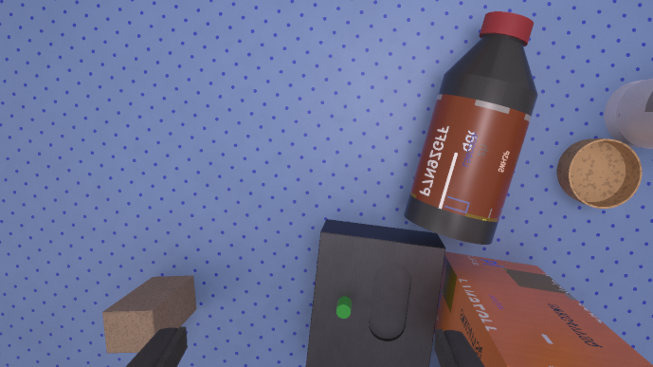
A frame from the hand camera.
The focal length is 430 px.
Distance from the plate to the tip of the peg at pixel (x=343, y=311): 0.013 m
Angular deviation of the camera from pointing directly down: 10 degrees
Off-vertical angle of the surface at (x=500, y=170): 59 degrees
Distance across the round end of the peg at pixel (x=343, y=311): 0.009 m
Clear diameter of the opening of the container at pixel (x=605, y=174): 0.044 m
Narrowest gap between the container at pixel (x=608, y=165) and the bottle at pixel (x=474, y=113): 0.039 m
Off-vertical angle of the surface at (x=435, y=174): 45 degrees
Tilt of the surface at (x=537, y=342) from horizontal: 90 degrees
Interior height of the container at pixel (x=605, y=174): 0.015 m
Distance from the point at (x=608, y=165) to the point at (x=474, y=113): 0.123 m
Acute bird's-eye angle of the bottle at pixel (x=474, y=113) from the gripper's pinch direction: 76 degrees
